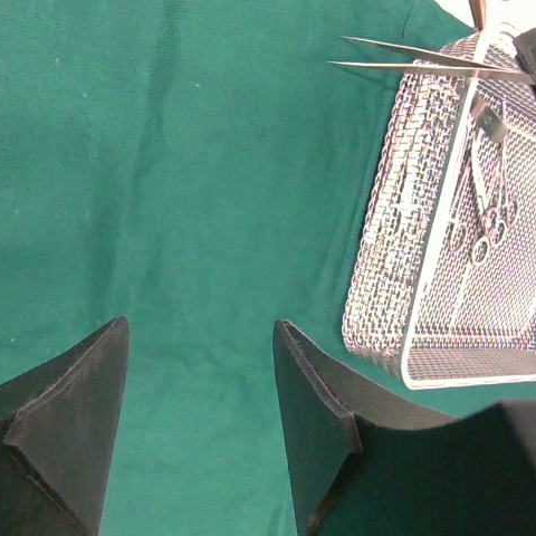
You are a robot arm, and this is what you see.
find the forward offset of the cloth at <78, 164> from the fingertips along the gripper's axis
approximately 10.9 cm
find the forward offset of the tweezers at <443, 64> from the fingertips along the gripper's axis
approximately 21.3 cm
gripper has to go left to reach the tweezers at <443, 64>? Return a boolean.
false
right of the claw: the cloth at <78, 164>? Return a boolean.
false
